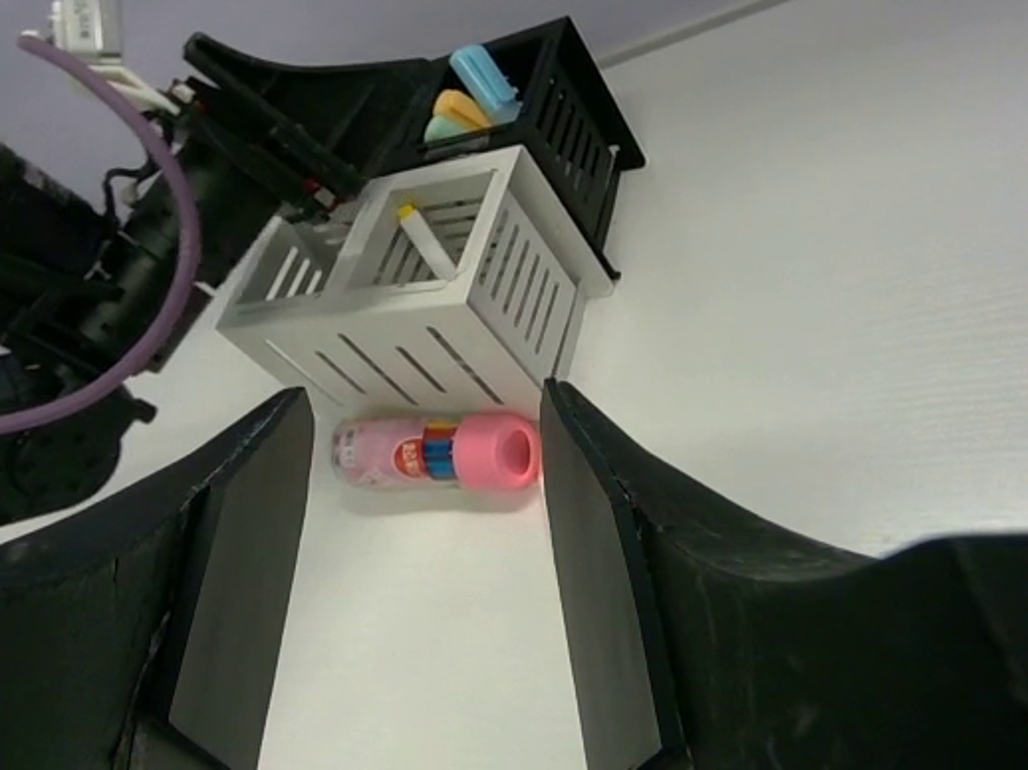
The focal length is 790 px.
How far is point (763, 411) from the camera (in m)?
0.393
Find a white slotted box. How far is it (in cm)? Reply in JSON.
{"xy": [340, 310], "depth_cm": 41.2}
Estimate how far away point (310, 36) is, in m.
0.733
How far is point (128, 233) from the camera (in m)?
0.346
